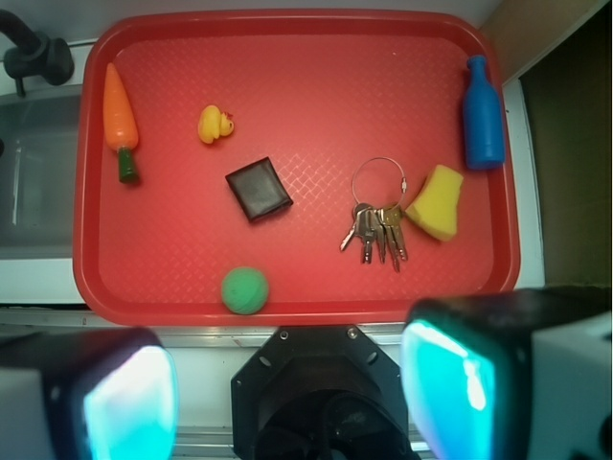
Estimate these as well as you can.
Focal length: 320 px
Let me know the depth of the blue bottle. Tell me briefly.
Somewhere near 293 mm.
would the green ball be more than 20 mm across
yes
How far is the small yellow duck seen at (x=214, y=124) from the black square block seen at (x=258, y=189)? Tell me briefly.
Straight line: 76 mm.
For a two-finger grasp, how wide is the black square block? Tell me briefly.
Roughly 40 mm.
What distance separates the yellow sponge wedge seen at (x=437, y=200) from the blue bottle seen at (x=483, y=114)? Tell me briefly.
Best guess: 97 mm.
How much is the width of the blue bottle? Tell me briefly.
36 mm, roughly.
